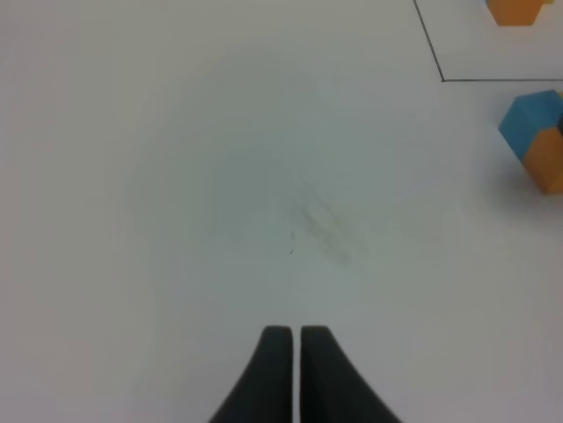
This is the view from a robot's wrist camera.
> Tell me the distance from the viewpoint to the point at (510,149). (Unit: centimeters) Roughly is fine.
Approx. 47 centimeters
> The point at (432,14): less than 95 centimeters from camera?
Yep
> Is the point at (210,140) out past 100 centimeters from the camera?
Nope
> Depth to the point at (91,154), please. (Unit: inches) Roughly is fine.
Approx. 17 inches
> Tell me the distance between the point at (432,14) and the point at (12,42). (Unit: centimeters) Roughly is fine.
Approx. 43 centimeters
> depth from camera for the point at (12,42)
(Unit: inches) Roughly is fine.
Approx. 20 inches
